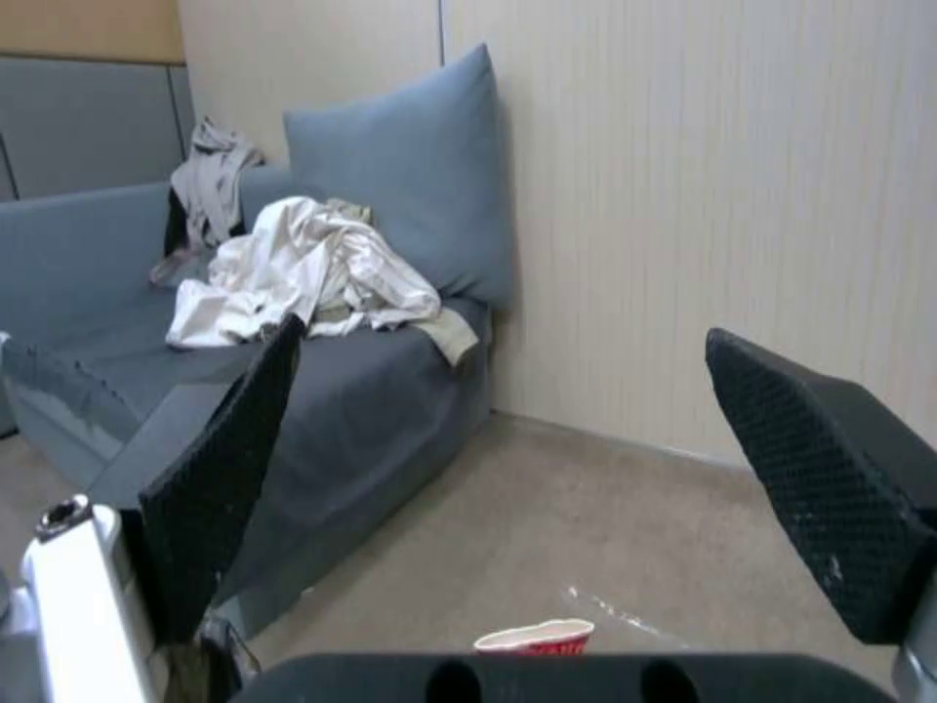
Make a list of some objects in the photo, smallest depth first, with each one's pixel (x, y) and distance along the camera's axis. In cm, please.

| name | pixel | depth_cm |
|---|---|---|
| blue sofa | [88, 369] | 92.3 |
| white cloth | [303, 257] | 102.9 |
| blue pillow | [426, 155] | 105.6 |
| gray garment | [207, 185] | 153.5 |

